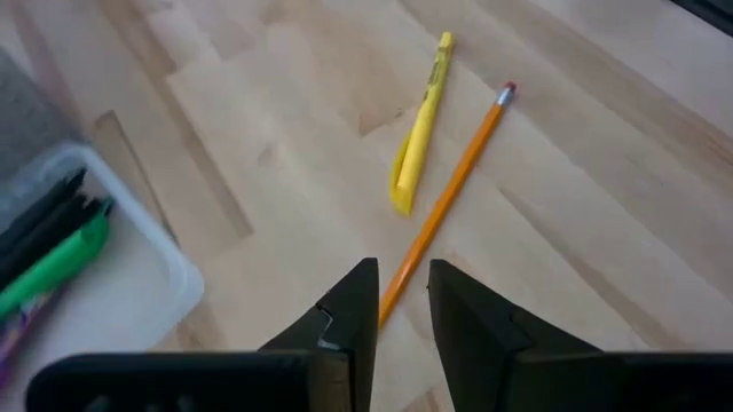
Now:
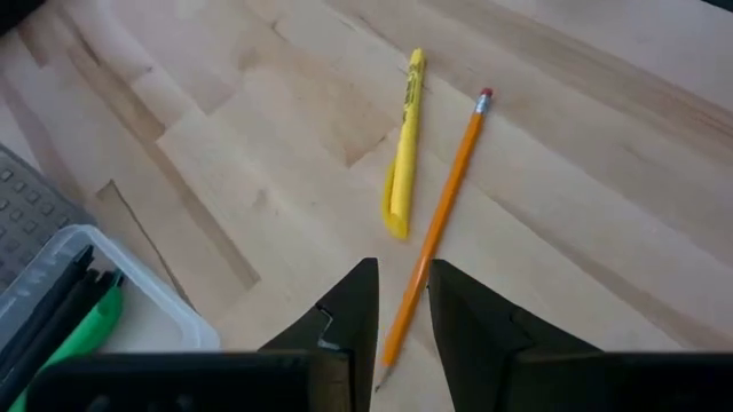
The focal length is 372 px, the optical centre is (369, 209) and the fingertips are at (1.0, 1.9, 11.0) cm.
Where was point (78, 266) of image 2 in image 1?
[65, 188]
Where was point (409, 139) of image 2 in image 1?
[426, 118]
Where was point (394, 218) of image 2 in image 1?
[400, 192]
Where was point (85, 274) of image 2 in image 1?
[70, 197]
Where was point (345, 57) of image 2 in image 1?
[373, 27]
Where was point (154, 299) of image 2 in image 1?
[143, 232]
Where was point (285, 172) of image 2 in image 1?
[296, 131]
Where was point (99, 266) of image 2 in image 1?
[88, 191]
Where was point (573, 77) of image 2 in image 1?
[594, 86]
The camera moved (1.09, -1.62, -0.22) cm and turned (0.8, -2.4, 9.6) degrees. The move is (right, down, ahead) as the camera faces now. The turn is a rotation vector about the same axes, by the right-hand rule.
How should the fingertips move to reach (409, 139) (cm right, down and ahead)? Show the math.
In image 1: (426, 118)
Lens distortion: small
With the camera's turn undone = (426, 118) rotated by (-0.8, 2.4, -9.6) degrees = (426, 113)
Shift in y = 113 - 139 = -26 px
Pixels from centre = 113 - 209 = -96 px
Depth = (focal length * move down - pixels from centre * move ahead) / shift = (372 * (-1.62) - (-96) * (-0.22)) / (-26) = (-602.64 - 21.12) / (-26) = -623.76 / (-26) = 24.0 cm
Right of the camera = (x - centre x) * depth / focal length = (409 - 369) * 24.0 / 372 = 2.6 cm
Down from the camera = (y - centre y) * depth / focal length = (139 - 209) * 24.0 / 372 = -4.5 cm
Offset = (right, down, depth) - fingertips = (2.6, -4.5, 24.0) - (1.0, 1.9, 11.0) = (1.6, -6.4, 13.0) cm
Between the fingers? no
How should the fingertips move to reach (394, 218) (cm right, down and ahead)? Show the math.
In image 1: (400, 192)
Lens distortion: small
With the camera's turn undone = (400, 192) rotated by (-0.8, 2.4, -9.6) degrees = (413, 191)
Shift in y = 191 - 218 = -27 px
Pixels from centre = 191 - 209 = -18 px
Depth = (focal length * move down - pixels from centre * move ahead) / shift = (372 * (-1.62) - (-18) * (-0.22)) / (-27) = (-602.64 - 3.96) / (-27) = -606.6 / (-27) = 22.5 cm
Right of the camera = (x - centre x) * depth / focal length = (394 - 369) * 22.5 / 372 = 1.5 cm
Down from the camera = (y - centre y) * depth / focal length = (218 - 209) * 22.5 / 372 = 0.5 cm
Offset = (right, down, depth) - fingertips = (1.5, 0.5, 22.5) - (1.0, 1.9, 11.0) = (0.5, -1.4, 11.5) cm
Between the fingers? no
